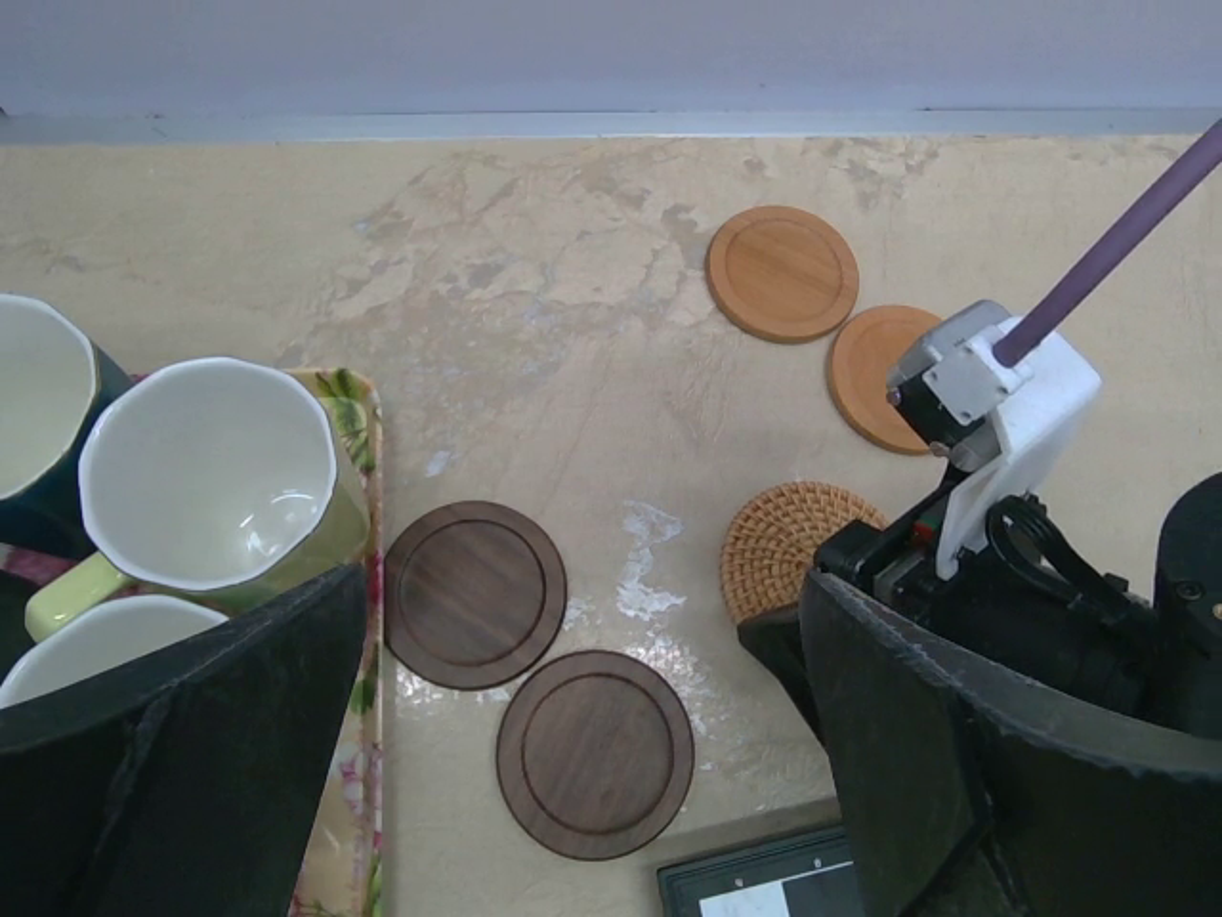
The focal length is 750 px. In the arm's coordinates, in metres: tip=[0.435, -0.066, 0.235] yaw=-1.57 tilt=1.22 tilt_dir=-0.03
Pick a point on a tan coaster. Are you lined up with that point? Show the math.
Tan coaster: at (783, 268)
Spot straight below the gripper: (566, 683)
Offset right in the picture ≈ 0.120 m
Offset up in the picture ≈ 0.233 m
Picture right, in the arm's axes = (cos(yaw), sin(yaw)) = (cos(-1.57), sin(-1.57)) = (0.001, -1.000)
Picture up, in the arm's axes = (-sin(yaw), cos(yaw)) = (1.000, 0.001)
Move = offset right × picture right + offset up × picture up = 0.120 × (0.001, -1.000) + 0.233 × (1.000, 0.001) = (0.233, -0.120) m
New position = tip + move = (0.435, -0.066) + (0.233, -0.120) = (0.668, -0.186) m
Length of the move = √(0.233² + (-0.120)²) = 0.262 m
Lined up (within 0.02 m)? 0.262 ≥ 0.02, so no
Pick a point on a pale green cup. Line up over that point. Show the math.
Pale green cup: at (222, 497)
Spot straight below the gripper: (566, 683)
Offset right in the picture ≈ -0.154 m
Offset up in the picture ≈ 0.074 m
Picture right, in the arm's axes = (cos(yaw), sin(yaw)) = (cos(-1.57), sin(-1.57)) = (0.001, -1.000)
Picture up, in the arm's axes = (-sin(yaw), cos(yaw)) = (1.000, 0.001)
Move = offset right × picture right + offset up × picture up = -0.154 × (0.001, -1.000) + 0.074 × (1.000, 0.001) = (0.074, 0.154) m
New position = tip + move = (0.435, -0.066) + (0.074, 0.154) = (0.509, 0.088) m
Length of the move = √(0.074² + 0.154²) = 0.171 m
Lined up before the move (within 0.02 m)? 0.171 ≥ 0.02, so no
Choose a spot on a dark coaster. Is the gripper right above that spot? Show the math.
Dark coaster: at (478, 593)
Spot straight below the gripper: (566, 683)
Offset right in the picture ≈ -0.043 m
Offset up in the picture ≈ 0.041 m
Picture right, in the arm's axes = (cos(yaw), sin(yaw)) = (cos(-1.57), sin(-1.57)) = (0.001, -1.000)
Picture up, in the arm's axes = (-sin(yaw), cos(yaw)) = (1.000, 0.001)
Move = offset right × picture right + offset up × picture up = -0.043 × (0.001, -1.000) + 0.041 × (1.000, 0.001) = (0.041, 0.043) m
New position = tip + move = (0.435, -0.066) + (0.041, 0.043) = (0.476, -0.023) m
Length of the move = √(0.041² + 0.043²) = 0.059 m
Lined up (within 0.02 m)? 0.059 ≥ 0.02, so no
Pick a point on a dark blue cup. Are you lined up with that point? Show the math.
Dark blue cup: at (58, 381)
Spot straight below the gripper: (566, 683)
Offset right in the picture ≈ -0.190 m
Offset up in the picture ≈ 0.096 m
Picture right, in the arm's axes = (cos(yaw), sin(yaw)) = (cos(-1.57), sin(-1.57)) = (0.001, -1.000)
Picture up, in the arm's axes = (-sin(yaw), cos(yaw)) = (1.000, 0.001)
Move = offset right × picture right + offset up × picture up = -0.190 × (0.001, -1.000) + 0.096 × (1.000, 0.001) = (0.096, 0.190) m
New position = tip + move = (0.435, -0.066) + (0.096, 0.190) = (0.531, 0.124) m
Length of the move = √(0.096² + 0.190²) = 0.213 m
Lined up (within 0.02 m)? 0.213 ≥ 0.02, so no
